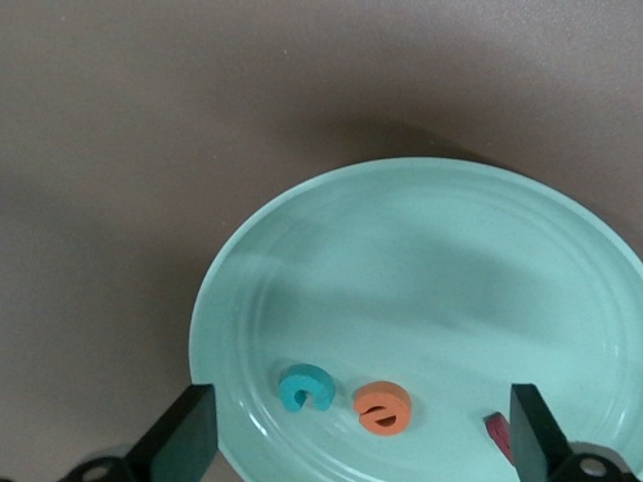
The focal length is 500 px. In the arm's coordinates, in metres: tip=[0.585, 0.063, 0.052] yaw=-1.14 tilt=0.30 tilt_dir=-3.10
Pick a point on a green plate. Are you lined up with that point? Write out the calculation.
Green plate: at (453, 280)
Where the gripper would land: (387, 302)
Error right in the image ≈ 0.029 m
Error up in the image ≈ 0.012 m
Image right, in the arm's axes = (cos(yaw), sin(yaw)) = (cos(-1.14), sin(-1.14)) = (0.418, -0.909)
Image up, in the arm's axes = (-sin(yaw), cos(yaw)) = (0.909, 0.418)
Move = error right * image right + error up * image up = 0.029 * (0.418, -0.909) + 0.012 * (0.909, 0.418) = (0.023, -0.021) m
Target = tip + move = (0.585, 0.063) + (0.023, -0.021) = (0.608, 0.042) m
Length of the move = sqrt(0.023^2 + (-0.021)^2) = 0.031 m
Lined up (within 0.02 m)? 0.031 >= 0.02, so no
